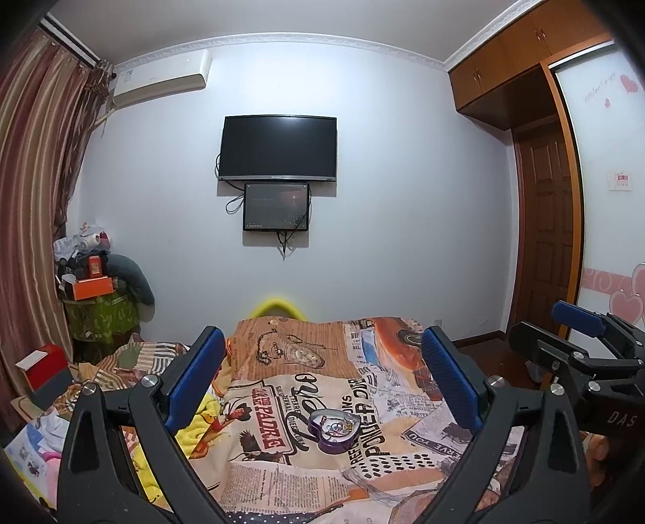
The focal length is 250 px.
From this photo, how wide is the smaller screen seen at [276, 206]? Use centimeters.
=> That'd be about 39.4 centimeters.
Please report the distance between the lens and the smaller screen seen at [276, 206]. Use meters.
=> About 1.443 meters from the camera.
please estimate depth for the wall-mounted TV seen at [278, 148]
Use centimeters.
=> It's about 140.3 centimeters away.
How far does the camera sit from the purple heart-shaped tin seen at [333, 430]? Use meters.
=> 0.381 meters from the camera.
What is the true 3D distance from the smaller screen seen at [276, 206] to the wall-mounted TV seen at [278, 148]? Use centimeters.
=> About 37.2 centimeters, straight-line.
